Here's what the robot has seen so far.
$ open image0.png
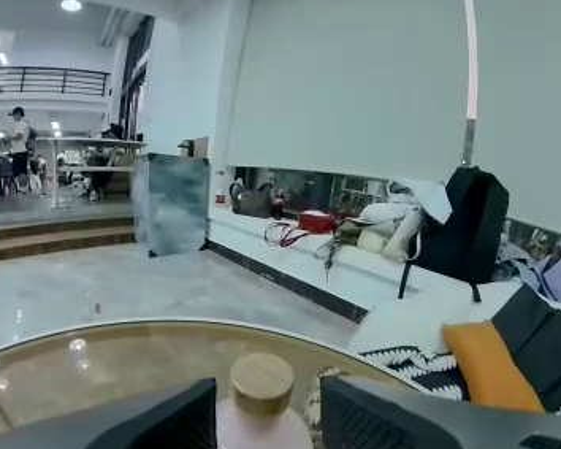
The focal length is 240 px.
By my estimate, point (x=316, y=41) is 4.8 ft from the camera.
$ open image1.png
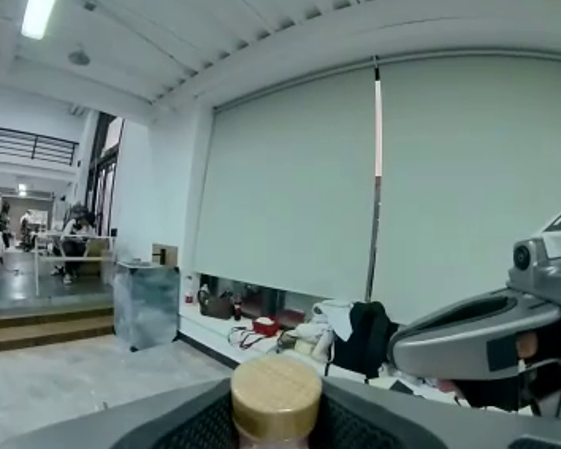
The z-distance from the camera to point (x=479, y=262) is 3.8 ft.
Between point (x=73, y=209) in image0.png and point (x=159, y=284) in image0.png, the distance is 6.0 ft.
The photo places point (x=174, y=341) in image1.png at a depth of 7.0 ft.
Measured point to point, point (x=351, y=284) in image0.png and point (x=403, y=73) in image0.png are 3.8 ft apart.
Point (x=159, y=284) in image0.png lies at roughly 4.2 ft from the camera.
